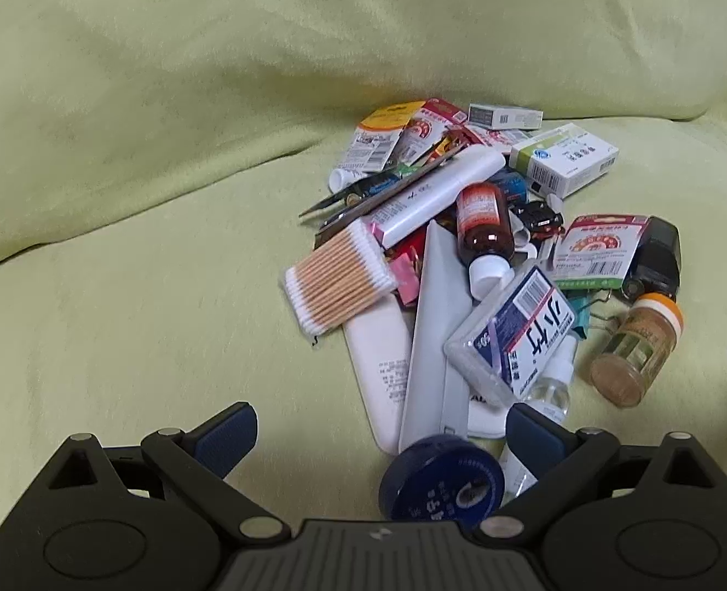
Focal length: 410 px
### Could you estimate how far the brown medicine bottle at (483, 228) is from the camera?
roughly 0.295 m

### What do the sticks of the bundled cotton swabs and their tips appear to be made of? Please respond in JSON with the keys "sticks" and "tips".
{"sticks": "wood", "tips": "cotton"}

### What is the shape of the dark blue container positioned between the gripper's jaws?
The dark blue container is round, like a short disc.

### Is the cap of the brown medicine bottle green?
No, the cap is white.

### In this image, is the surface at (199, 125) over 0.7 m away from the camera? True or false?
false

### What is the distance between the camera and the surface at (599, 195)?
roughly 0.379 m

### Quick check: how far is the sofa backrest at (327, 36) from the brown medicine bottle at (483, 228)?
roughly 0.296 m

